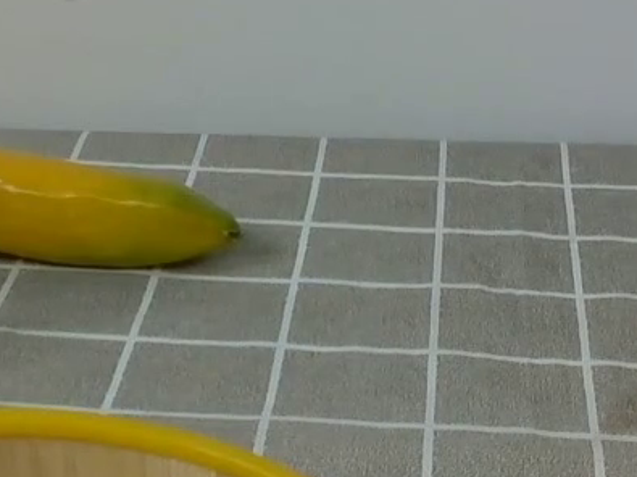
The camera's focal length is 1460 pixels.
For this image, determine the depth of pixel (287, 298). A rough figure will do. -> about 49 centimeters
Tell me how far into the scene pixel (568, 121) sits, measured from the camera. A rough figure will do. -> about 60 centimeters
What depth does the camera see pixel (405, 192) at? A rough figure will do. -> about 56 centimeters
Report the point-to-point distance between pixel (287, 298) and pixel (374, 460). A rough figure will do. -> about 9 centimeters
What is the distance between the camera and pixel (297, 218)? A rough figure will do. -> about 54 centimeters
Estimate depth: pixel (374, 460). A rough figure will do. -> about 41 centimeters
How far does the camera sit from pixel (586, 244)? A rough figure will do. -> about 53 centimeters
